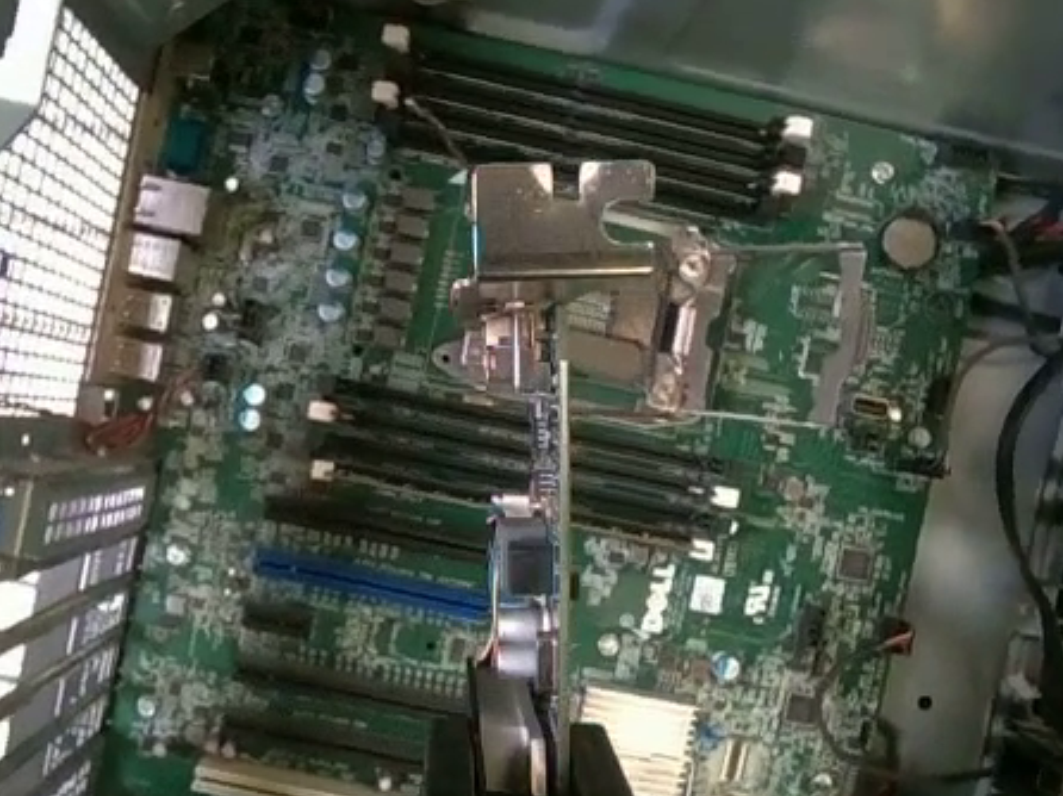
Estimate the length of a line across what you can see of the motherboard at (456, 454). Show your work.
Actual size ≈ 28.6 cm
Endpoints: (158, 414), (921, 518)
Size in the image = √((921 − 158)² + (518 − 414)²) = 770 px
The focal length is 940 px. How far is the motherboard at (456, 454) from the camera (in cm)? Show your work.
Depth = focal length × actual size / size in the image = 940 × 28.6 / 770 = 34.9 cm
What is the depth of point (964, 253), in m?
0.35
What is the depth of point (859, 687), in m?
0.35
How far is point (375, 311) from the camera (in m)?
0.34
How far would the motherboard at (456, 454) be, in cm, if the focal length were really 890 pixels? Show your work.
Depth = focal length × actual size / size in the image = 890 × 28.6 / 770 = 33.1 cm
